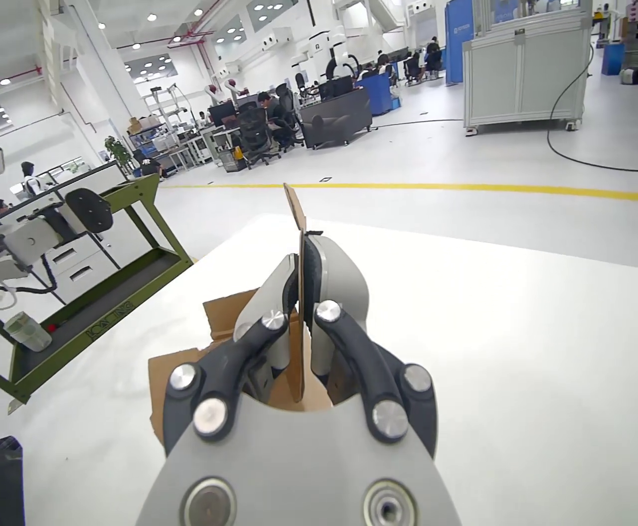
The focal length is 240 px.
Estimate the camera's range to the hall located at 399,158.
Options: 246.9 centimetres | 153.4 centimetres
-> 246.9 centimetres
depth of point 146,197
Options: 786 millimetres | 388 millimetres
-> 786 millimetres
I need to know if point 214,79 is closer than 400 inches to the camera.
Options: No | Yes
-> Yes
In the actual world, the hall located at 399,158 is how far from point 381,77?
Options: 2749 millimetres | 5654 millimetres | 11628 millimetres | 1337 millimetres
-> 2749 millimetres
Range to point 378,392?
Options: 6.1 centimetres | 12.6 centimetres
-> 6.1 centimetres
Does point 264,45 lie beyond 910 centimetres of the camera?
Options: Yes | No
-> No
